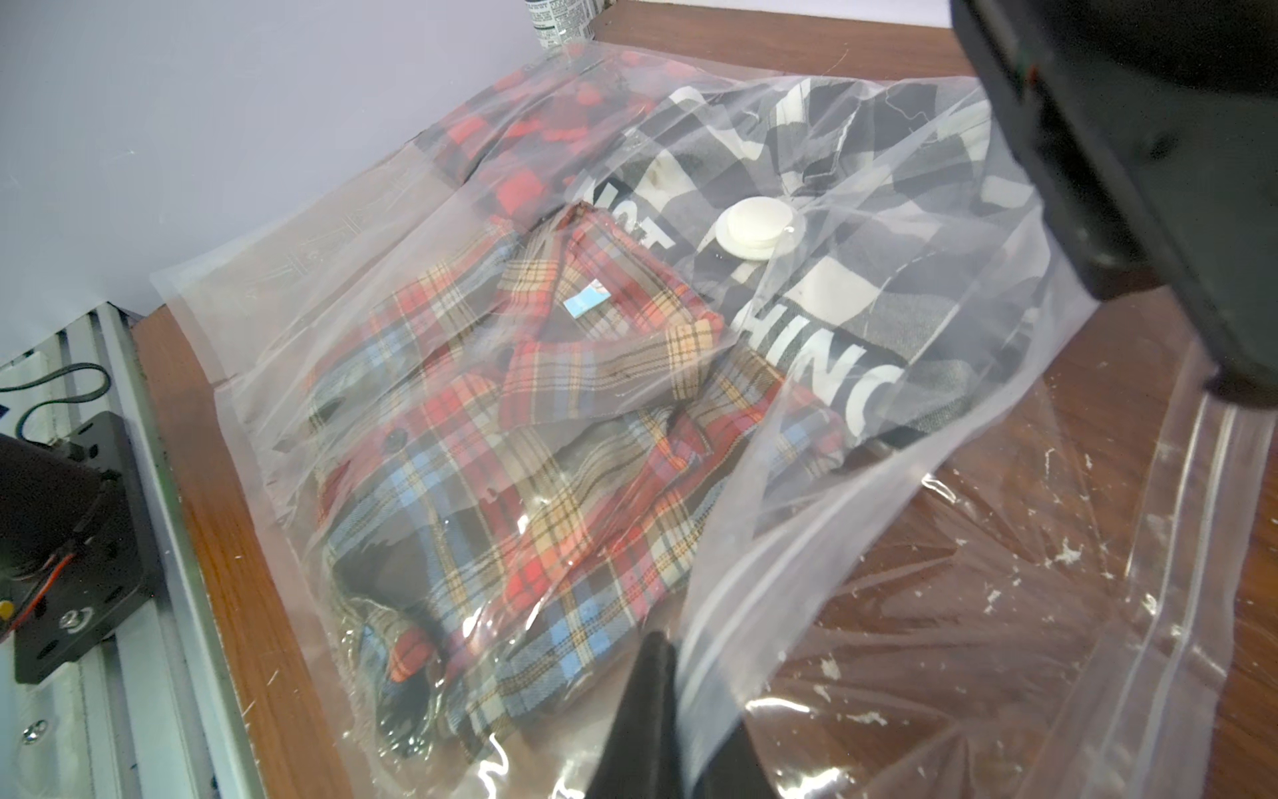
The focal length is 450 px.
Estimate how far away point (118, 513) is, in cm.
31.6
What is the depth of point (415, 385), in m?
0.311
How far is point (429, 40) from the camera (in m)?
0.567
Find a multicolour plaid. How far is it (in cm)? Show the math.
Location: (530, 439)
Edge pixels: (341, 620), (695, 294)
Apparent size = sqrt((695 - 341)**2 + (620 - 294)**2) = 481 px
Physical size ~ 25.3 cm
Depth = focal length * physical size / apparent size = 450 * 25.3 / 481 = 23.7 cm
